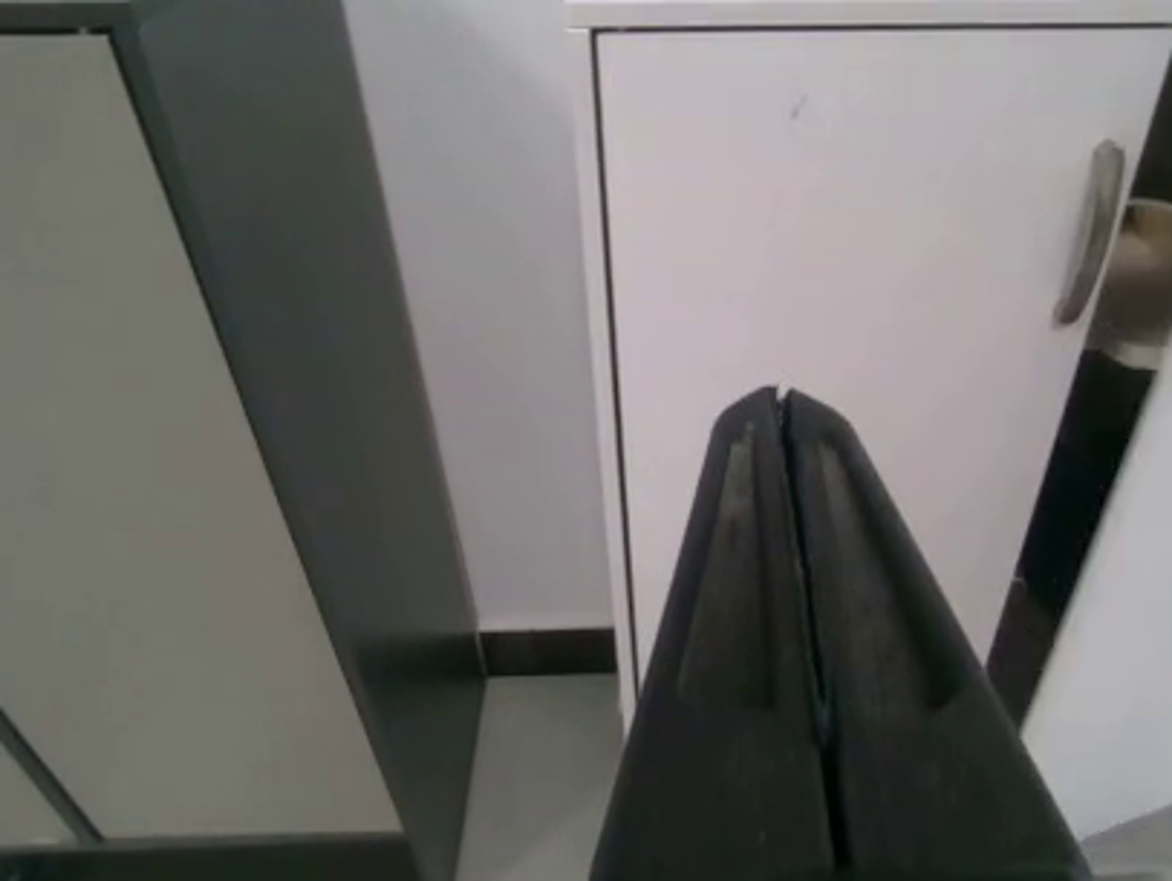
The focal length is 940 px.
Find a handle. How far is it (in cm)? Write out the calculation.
Location: (1107, 157)
Edge pixels: (1072, 322), (1116, 142)
Span in the image = √((1116 - 1072)² + (322 - 142)²) = 185 px
Actual span ≈ 8.7 cm
Distance from the camera = focal length · actual span / span in the image = 940 · 8.7 / 185 = 44.2 cm
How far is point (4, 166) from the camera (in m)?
0.399
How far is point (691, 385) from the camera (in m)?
0.484
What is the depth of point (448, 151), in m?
0.668
